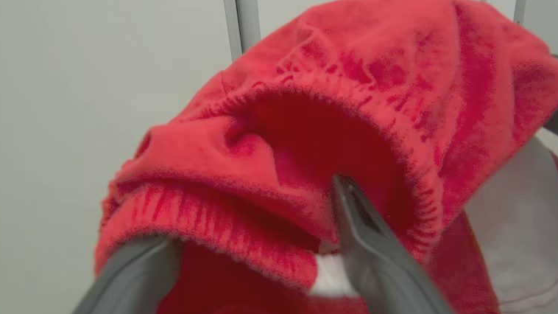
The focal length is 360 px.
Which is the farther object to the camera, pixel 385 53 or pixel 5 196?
pixel 5 196

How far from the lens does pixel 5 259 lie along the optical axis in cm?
52.3

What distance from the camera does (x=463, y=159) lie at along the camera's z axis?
0.109m

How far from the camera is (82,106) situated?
544 mm

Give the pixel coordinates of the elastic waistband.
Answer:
(316, 119)

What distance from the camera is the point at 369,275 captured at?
73mm

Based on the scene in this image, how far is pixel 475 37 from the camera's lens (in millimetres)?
117

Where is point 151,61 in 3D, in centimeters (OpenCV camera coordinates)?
(-21.4, -16.0, 59.8)

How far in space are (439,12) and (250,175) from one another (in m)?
0.081

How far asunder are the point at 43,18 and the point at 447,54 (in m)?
0.552

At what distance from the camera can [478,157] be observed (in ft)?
0.352

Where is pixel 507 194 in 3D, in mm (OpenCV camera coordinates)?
(95, 15, 149)

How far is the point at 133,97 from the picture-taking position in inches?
23.35

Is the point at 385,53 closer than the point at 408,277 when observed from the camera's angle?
No

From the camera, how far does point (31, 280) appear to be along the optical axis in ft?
1.822

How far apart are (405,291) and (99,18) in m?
0.595

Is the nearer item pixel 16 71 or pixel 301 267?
pixel 301 267

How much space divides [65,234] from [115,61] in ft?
0.958
